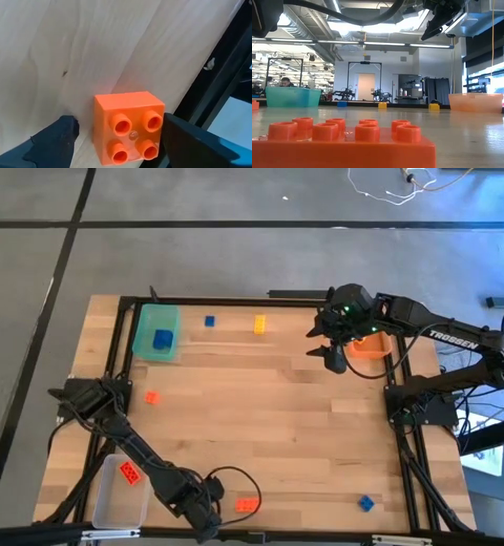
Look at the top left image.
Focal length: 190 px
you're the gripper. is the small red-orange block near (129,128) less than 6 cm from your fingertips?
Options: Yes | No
Yes
